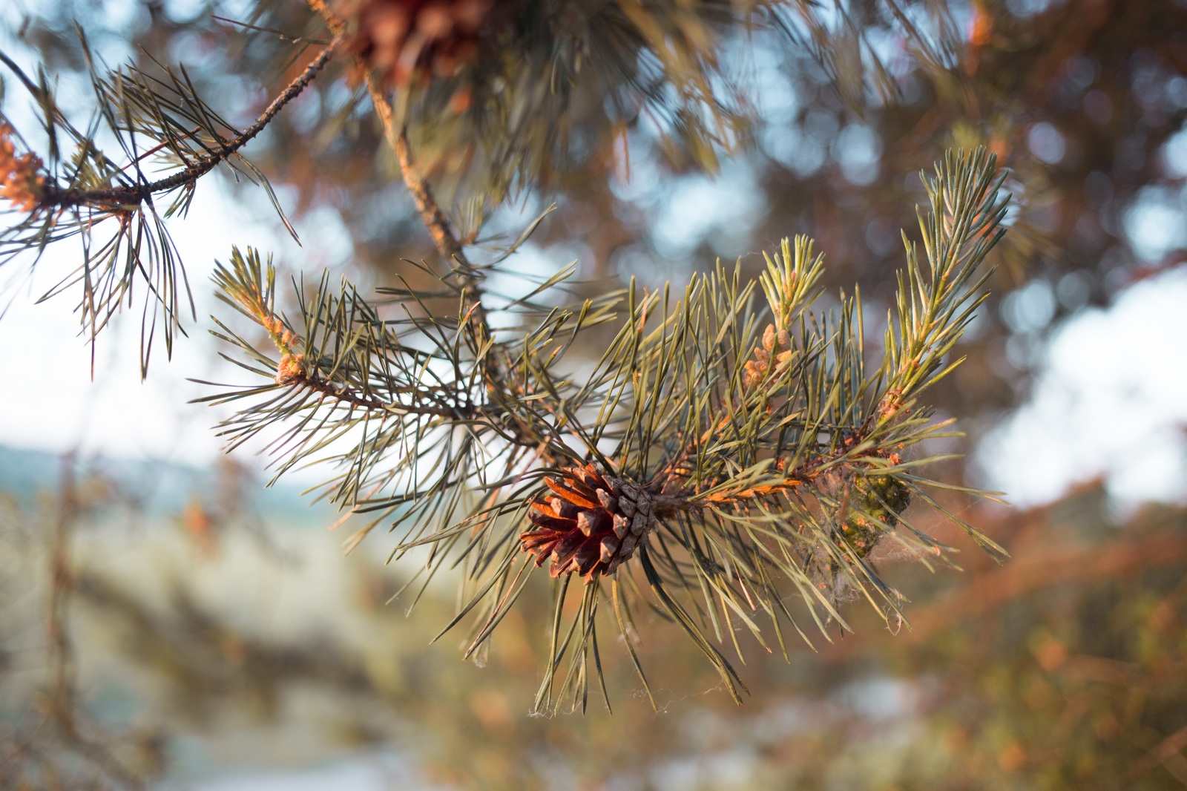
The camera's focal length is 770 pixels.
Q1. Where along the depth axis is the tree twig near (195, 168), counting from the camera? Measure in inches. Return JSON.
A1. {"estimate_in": 9.1}

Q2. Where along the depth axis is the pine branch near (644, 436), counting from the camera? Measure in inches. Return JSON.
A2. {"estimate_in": 9.9}

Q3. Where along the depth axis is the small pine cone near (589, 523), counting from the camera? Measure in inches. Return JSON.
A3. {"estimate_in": 8.8}

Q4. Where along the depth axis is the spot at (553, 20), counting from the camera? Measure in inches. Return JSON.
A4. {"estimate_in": 10.6}

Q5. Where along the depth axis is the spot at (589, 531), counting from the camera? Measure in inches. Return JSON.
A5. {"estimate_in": 8.8}

